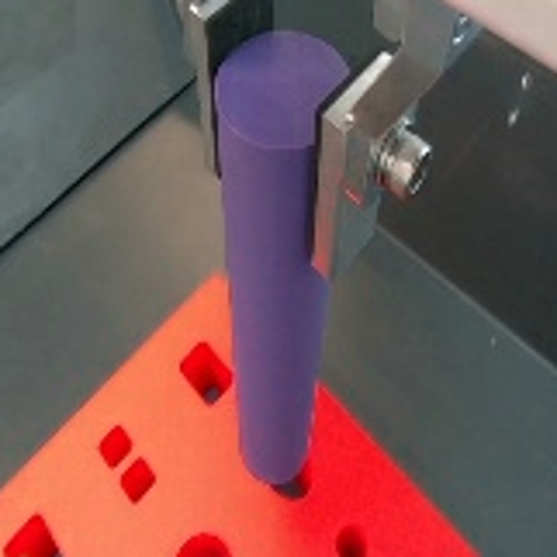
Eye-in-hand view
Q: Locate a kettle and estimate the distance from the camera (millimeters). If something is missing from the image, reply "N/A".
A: N/A
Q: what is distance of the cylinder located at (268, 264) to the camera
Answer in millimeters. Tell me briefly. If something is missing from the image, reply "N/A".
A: The camera is separated from the cylinder located at (268, 264) by 147 mm.
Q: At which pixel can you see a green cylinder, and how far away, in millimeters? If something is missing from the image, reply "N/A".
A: N/A
